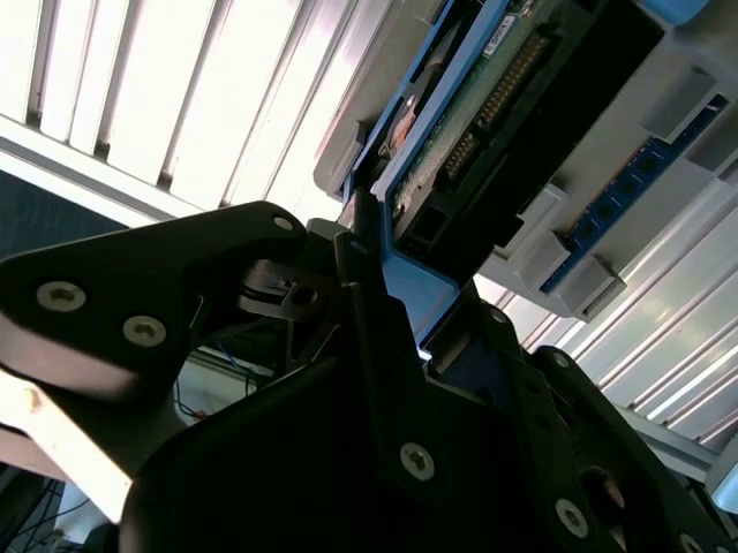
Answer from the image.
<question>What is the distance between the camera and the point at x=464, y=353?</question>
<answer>11.8cm</answer>
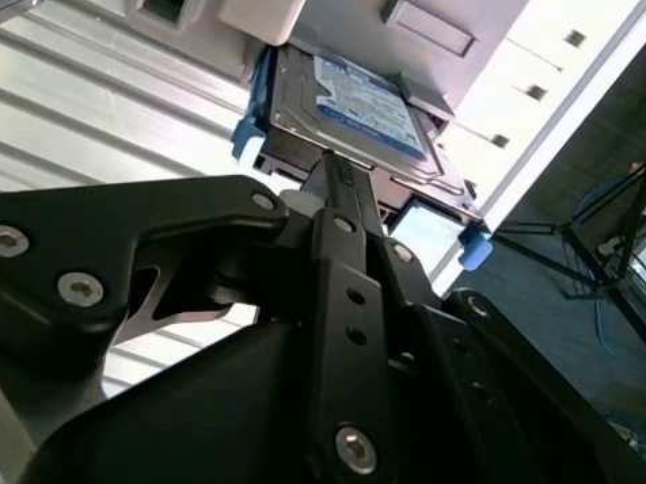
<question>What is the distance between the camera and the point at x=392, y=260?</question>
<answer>12.2cm</answer>
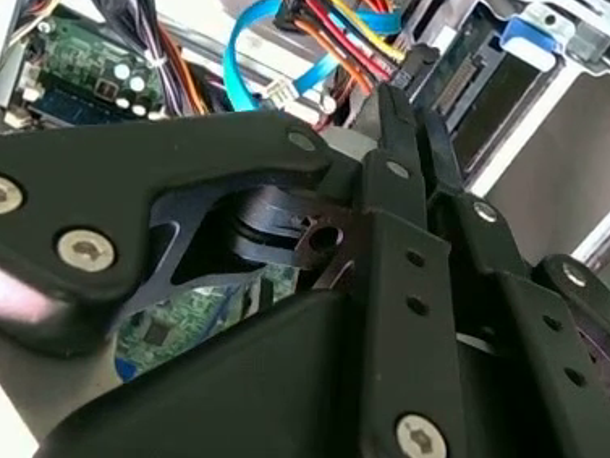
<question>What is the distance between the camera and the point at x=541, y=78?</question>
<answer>19.6cm</answer>
